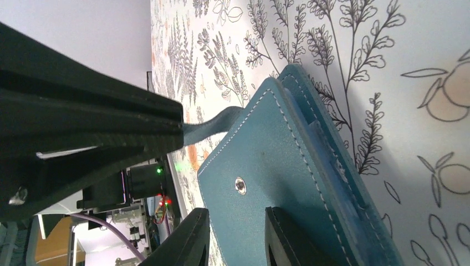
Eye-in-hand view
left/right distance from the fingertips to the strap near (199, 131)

2 centimetres left.

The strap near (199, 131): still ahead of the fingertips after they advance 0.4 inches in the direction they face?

Yes.

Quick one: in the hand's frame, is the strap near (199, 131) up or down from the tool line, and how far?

3 centimetres up.

